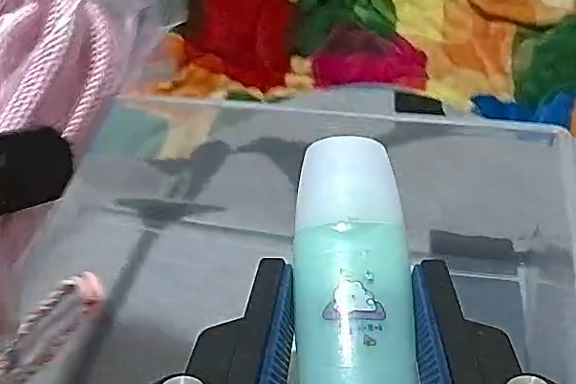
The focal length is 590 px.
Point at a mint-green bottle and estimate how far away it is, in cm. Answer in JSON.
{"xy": [354, 317], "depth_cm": 11.0}
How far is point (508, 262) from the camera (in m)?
0.264
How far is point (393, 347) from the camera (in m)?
0.109
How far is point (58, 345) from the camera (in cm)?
23.0
